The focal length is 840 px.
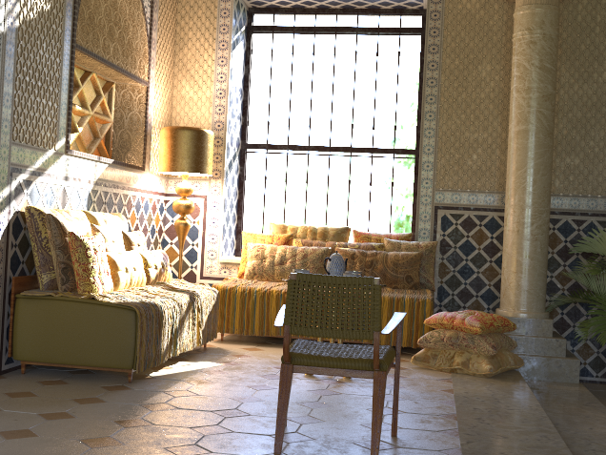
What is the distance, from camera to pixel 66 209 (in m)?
9.08

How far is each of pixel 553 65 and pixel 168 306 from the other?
19.3 ft

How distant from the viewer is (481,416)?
7.17 meters

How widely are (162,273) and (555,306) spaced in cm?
507

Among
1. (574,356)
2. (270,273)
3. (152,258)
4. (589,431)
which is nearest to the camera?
(589,431)

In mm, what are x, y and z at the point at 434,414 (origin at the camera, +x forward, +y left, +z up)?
(7131, -1112, -1575)

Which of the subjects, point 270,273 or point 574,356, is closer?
point 574,356

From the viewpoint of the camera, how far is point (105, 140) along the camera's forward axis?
35.5 ft

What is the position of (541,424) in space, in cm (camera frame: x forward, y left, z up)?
(698, -197, -163)

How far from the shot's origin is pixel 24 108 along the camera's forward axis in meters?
8.05

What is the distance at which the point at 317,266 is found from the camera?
1133cm

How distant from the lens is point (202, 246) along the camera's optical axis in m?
12.4

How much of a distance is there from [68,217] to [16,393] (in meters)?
2.01

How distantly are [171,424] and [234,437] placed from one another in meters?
0.55

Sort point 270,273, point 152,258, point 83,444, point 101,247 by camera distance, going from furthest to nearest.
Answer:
point 270,273 → point 152,258 → point 101,247 → point 83,444

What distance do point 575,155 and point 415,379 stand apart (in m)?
4.54

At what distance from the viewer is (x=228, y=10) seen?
40.5 ft

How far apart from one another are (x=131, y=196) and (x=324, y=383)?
4.16 meters

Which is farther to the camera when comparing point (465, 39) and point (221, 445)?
point (465, 39)

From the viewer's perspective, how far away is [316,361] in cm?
578

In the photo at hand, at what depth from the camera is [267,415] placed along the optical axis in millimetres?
6759

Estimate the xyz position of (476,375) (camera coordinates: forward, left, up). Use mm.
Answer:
(9255, -1903, -1616)

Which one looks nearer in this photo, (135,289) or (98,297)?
(98,297)
